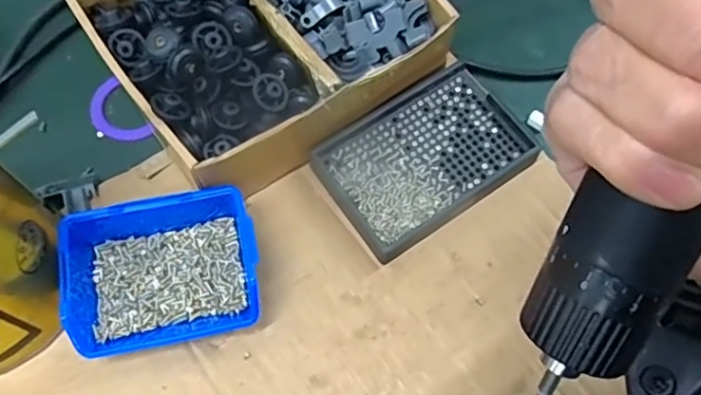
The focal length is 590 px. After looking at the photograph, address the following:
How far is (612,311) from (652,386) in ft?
0.25

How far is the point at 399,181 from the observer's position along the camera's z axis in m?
0.41

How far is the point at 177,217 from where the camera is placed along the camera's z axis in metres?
0.39

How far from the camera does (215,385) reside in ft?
1.19

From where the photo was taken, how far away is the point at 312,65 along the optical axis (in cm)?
37.2

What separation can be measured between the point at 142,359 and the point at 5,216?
0.390ft

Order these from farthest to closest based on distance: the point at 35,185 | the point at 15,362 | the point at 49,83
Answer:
the point at 49,83, the point at 35,185, the point at 15,362

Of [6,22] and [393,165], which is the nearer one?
[393,165]

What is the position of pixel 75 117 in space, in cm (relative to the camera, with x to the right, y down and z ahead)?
(-20.3, -5.9, 43.9)

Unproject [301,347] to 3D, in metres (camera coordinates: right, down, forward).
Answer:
(-0.031, 0.095, 0.375)

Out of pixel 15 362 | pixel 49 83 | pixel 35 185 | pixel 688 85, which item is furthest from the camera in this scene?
pixel 49 83

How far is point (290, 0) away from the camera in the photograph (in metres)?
0.39

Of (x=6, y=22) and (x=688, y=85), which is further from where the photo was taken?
(x=6, y=22)

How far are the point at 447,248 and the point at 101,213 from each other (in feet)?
0.73

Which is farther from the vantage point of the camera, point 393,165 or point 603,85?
point 393,165

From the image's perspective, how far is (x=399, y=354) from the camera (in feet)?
1.24

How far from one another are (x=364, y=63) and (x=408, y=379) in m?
0.20

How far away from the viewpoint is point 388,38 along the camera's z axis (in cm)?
39.1

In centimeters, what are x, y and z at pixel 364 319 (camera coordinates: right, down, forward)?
(0.9, 7.9, 38.3)

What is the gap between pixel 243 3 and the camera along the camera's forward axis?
390 mm

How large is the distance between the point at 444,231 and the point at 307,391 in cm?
13.9

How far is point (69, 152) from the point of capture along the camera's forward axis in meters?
0.42

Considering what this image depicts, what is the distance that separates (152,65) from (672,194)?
12.46 inches
